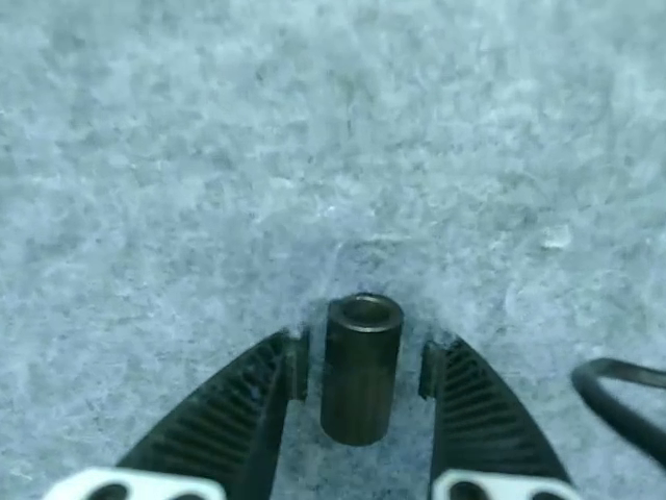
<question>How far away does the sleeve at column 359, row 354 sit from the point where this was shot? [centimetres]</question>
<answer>roughly 10.8 centimetres</answer>
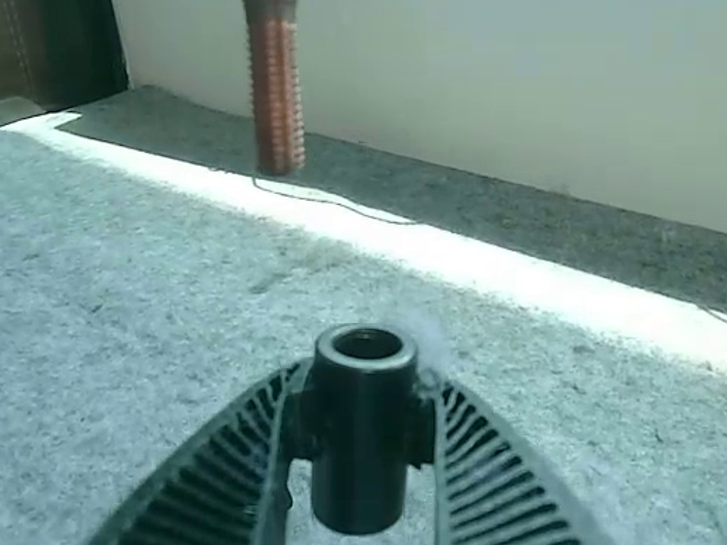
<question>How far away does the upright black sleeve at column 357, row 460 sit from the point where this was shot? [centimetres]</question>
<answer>roughly 10.8 centimetres</answer>
